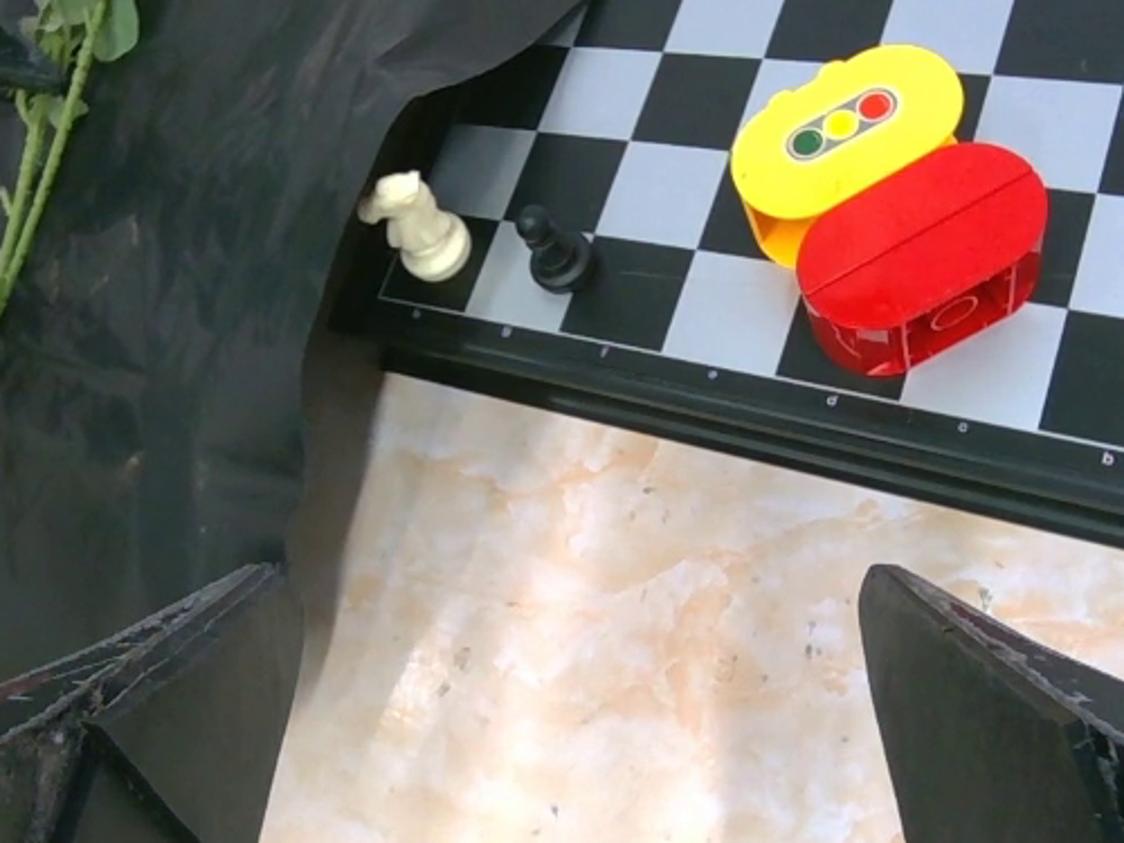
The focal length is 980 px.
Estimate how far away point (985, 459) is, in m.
0.26
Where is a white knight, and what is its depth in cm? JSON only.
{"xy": [421, 221], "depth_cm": 31.0}
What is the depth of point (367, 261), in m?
0.34
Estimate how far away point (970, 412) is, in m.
0.26
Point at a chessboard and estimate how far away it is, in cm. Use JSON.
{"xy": [1084, 198], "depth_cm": 26.6}
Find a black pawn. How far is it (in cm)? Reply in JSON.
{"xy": [554, 248], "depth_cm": 30.4}
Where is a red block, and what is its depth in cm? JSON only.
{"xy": [927, 255], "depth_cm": 24.3}
